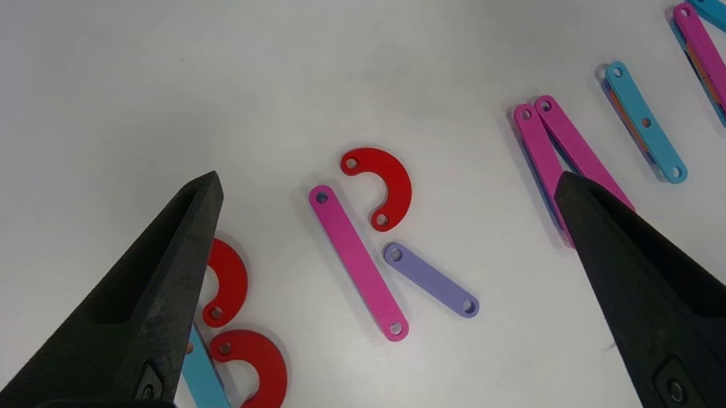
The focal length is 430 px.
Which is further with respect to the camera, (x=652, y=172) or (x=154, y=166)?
(x=652, y=172)

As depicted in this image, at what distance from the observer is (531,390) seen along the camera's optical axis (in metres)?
0.344

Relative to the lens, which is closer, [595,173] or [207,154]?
[207,154]

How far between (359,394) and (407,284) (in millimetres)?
90

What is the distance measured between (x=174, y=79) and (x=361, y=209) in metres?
0.179

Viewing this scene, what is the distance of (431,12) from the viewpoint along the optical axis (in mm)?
372

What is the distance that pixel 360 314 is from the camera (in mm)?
333

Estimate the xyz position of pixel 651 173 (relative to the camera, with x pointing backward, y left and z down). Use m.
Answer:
(-0.381, -0.255, -0.027)

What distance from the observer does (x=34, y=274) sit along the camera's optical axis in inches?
12.05

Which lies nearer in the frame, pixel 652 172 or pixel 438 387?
pixel 438 387

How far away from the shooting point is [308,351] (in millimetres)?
325

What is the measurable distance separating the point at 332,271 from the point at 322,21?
0.676 ft

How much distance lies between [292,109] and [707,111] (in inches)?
14.85

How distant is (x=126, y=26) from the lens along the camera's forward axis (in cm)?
33.7

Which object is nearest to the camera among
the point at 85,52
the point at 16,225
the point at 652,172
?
the point at 16,225

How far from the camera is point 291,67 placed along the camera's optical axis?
350 mm

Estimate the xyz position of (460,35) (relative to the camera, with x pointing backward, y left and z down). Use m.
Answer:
(-0.373, -0.084, -0.145)

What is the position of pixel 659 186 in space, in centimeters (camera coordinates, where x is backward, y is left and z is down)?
(-38.1, -26.2, -1.6)

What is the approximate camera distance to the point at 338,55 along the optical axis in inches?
14.03

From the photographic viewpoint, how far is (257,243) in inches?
12.97

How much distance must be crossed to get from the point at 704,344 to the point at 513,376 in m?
0.300

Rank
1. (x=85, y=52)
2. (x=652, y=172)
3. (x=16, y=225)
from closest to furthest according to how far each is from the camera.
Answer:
(x=16, y=225) < (x=85, y=52) < (x=652, y=172)

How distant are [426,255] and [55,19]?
0.345 m
